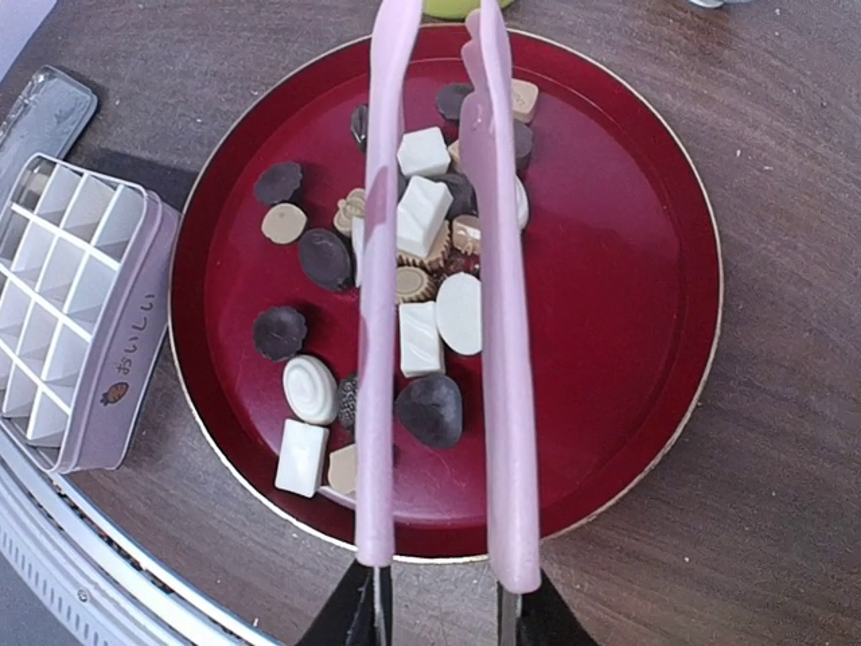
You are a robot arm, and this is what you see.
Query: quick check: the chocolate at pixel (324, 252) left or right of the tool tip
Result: left
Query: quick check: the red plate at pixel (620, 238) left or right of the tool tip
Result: right
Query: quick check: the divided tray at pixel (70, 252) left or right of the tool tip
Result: left
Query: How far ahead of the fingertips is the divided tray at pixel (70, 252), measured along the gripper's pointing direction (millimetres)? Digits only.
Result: 171
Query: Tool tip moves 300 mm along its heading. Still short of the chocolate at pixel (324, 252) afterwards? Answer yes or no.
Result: no
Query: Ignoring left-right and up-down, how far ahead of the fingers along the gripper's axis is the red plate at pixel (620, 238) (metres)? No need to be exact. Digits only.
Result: 0.17
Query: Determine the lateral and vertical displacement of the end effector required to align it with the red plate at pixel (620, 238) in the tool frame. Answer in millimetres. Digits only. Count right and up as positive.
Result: [97, 34]
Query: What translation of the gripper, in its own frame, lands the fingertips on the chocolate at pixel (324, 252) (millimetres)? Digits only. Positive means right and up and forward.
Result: [-60, 26, 163]
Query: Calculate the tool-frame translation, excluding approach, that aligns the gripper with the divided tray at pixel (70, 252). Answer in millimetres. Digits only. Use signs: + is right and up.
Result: [-249, 33]
